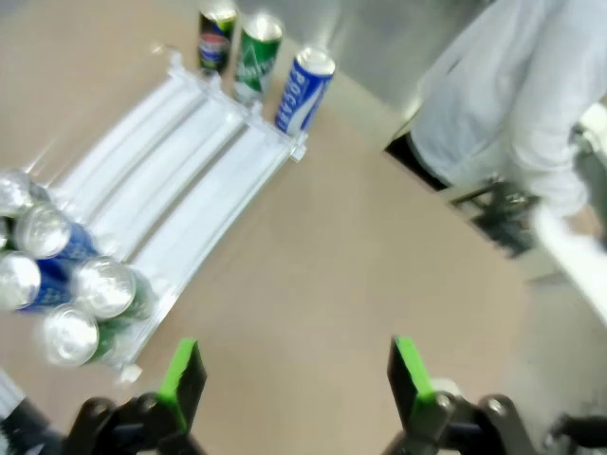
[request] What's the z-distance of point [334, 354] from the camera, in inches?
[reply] 16 in
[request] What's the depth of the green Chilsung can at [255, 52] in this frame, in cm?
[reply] 38 cm
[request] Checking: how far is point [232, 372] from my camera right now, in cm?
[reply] 38 cm
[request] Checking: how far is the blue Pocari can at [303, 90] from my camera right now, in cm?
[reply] 39 cm
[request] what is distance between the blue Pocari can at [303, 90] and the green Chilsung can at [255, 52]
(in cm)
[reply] 8 cm
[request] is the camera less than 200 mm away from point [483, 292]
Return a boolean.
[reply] false
